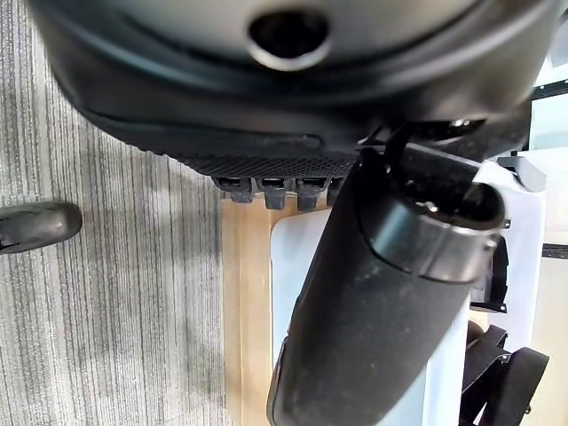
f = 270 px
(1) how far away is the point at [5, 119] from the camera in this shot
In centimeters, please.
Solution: About 37.4 centimeters from the camera.
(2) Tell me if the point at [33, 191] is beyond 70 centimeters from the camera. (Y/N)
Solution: N
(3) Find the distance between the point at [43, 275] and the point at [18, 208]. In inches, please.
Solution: Just about 4.3 inches.
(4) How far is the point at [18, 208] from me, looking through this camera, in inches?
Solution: 15.3 inches, roughly.
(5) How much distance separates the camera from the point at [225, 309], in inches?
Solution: The depth is 23.5 inches.
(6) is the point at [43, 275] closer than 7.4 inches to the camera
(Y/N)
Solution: N
